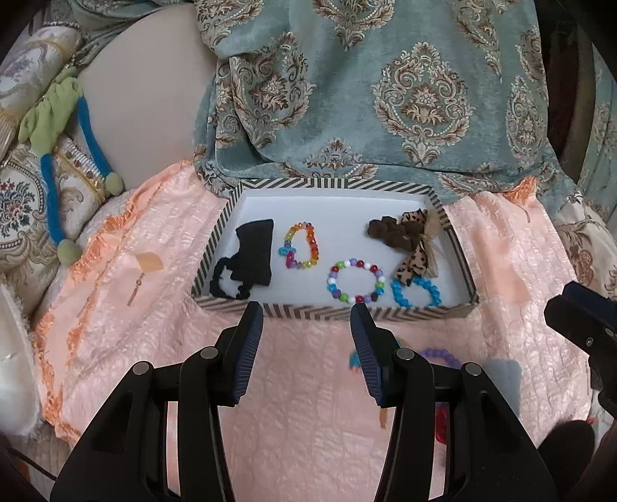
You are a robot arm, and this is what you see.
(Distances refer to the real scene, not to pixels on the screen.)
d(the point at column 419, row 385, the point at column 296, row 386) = 17.4 cm
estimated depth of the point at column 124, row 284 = 29.5 cm
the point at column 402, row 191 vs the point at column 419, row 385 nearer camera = The point at column 419, row 385
